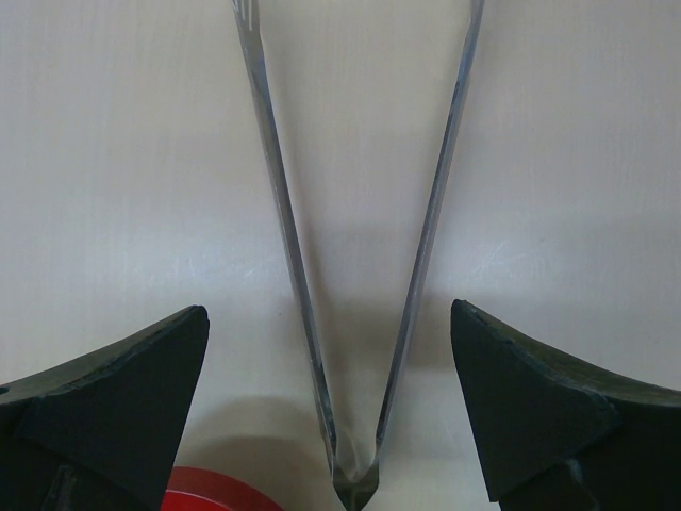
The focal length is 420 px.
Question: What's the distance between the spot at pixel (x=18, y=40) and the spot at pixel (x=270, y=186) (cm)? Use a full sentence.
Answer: Going straight from the spot at pixel (x=18, y=40) to the spot at pixel (x=270, y=186) covers 16.0cm.

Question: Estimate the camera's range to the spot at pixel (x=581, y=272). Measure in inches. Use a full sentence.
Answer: Looking through the camera, the spot at pixel (x=581, y=272) is about 7.4in away.

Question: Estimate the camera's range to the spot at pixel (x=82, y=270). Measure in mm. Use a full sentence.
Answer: Relative to the camera, the spot at pixel (x=82, y=270) sits at a depth of 213mm.

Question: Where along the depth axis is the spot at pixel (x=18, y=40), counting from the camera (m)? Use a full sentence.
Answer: Measured from the camera, the spot at pixel (x=18, y=40) is 0.221m away.

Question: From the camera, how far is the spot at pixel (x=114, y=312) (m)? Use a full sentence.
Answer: The spot at pixel (x=114, y=312) has a depth from the camera of 0.210m.

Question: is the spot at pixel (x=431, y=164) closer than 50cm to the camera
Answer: yes

